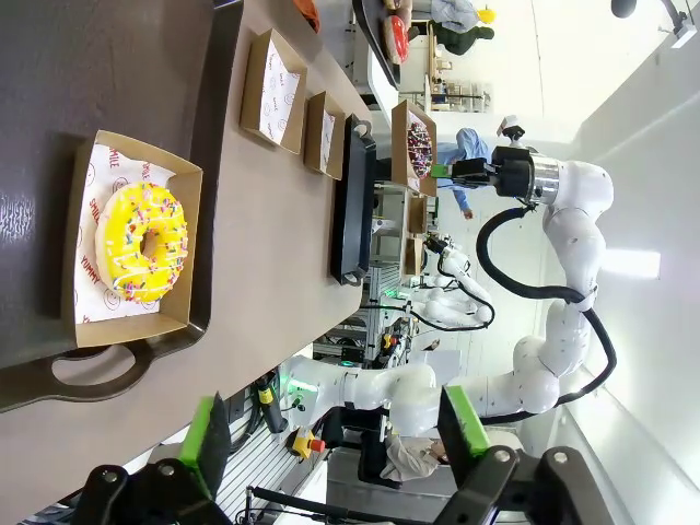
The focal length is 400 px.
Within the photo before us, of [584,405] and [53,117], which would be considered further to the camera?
[584,405]

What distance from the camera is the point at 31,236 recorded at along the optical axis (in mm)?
208

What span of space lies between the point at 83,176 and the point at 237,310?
0.314 m

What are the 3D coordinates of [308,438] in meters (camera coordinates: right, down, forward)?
(-0.103, 0.508, 1.126)

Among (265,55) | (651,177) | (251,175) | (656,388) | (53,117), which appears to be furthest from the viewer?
(651,177)

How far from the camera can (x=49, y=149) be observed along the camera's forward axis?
0.213 meters

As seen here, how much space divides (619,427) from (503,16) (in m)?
4.308

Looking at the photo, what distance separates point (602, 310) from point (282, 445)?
317.0 centimetres

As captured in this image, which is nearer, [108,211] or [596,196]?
[108,211]

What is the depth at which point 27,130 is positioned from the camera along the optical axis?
191 millimetres

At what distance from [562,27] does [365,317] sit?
3.775 metres

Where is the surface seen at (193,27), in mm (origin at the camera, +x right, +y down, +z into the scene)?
(-156, -252, 339)

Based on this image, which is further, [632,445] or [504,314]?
[504,314]

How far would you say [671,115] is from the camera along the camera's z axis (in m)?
1.930

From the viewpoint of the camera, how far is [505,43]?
370.6 cm

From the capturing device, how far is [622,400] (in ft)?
7.953

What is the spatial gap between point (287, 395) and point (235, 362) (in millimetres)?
546

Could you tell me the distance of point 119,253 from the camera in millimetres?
252

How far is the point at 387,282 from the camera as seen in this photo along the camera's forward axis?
122.39 inches

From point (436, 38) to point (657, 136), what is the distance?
2.676 metres

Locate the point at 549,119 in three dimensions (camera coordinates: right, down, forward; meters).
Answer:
(2.262, -1.648, 3.732)

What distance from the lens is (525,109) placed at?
12.495ft

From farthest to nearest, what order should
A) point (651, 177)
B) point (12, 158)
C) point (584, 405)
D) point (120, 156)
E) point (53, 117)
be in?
point (584, 405) > point (651, 177) > point (120, 156) > point (53, 117) > point (12, 158)
